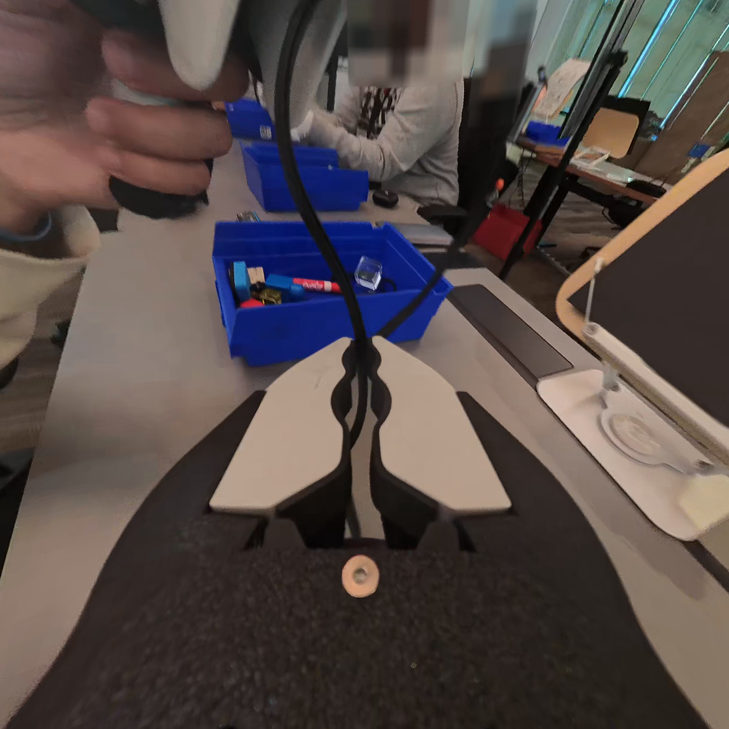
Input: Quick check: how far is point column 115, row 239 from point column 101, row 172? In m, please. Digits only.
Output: 0.520
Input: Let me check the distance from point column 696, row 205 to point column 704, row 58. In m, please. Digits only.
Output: 7.323
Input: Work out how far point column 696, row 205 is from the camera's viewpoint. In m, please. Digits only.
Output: 0.308
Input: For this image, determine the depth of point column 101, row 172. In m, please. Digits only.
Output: 0.150
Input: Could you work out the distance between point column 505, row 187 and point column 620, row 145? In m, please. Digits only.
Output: 0.741
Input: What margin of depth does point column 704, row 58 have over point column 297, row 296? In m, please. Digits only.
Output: 3.841
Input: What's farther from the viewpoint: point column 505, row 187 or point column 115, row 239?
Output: point column 505, row 187
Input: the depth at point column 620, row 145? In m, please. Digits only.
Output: 1.997
